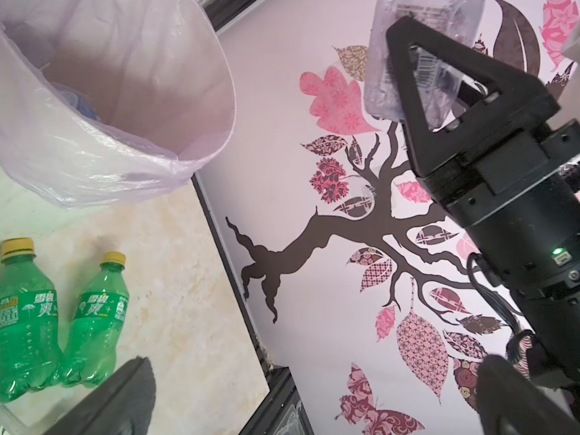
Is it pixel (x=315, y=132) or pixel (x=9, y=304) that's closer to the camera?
Pixel (x=9, y=304).
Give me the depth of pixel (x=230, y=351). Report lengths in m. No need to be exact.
0.71 m.
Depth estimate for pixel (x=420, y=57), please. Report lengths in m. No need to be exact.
0.18 m.
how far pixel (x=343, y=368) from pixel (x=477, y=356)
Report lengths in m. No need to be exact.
0.27 m.
